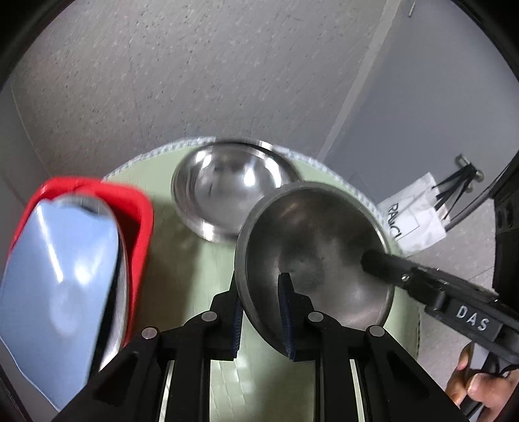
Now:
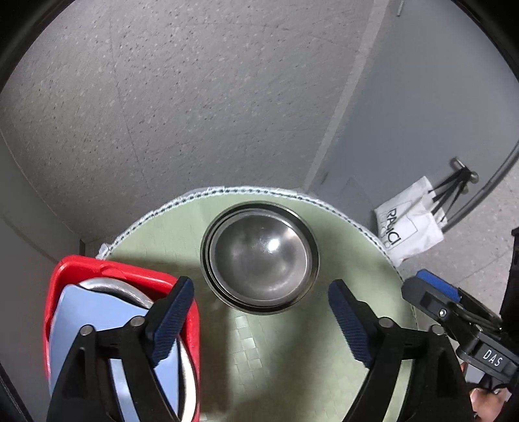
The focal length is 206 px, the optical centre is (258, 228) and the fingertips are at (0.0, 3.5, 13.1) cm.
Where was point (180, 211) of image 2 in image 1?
[168, 157]
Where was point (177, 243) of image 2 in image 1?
[158, 184]
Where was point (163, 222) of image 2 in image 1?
[150, 167]
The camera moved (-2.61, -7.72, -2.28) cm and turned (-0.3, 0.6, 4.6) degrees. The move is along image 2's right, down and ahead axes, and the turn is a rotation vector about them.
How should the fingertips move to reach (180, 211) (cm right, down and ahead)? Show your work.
Match in image 1: (168, 157)
Lens distortion: too large to triangulate
Depth by eye ≈ 33.2 cm
Right of the camera ≈ -13.3 cm
Down from the camera ≈ -2.9 cm
Offset = (right, down, depth) - fingertips = (-13.3, -2.9, 33.2) - (0.0, 3.5, 13.1) = (-13.3, -6.4, 20.1) cm
Is that point where the fingertips would close? no
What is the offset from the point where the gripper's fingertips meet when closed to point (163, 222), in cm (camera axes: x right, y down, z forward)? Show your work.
Match in image 1: (150, 167)
Lens distortion: too large to triangulate
Depth by eye ≈ 31.6 cm
Right of the camera ≈ -15.7 cm
Down from the camera ≈ -0.9 cm
Offset = (right, down, depth) - fingertips = (-15.7, -0.9, 31.6) - (0.0, 3.5, 13.1) = (-15.7, -4.4, 18.5) cm
Is that point where the fingertips would close? no
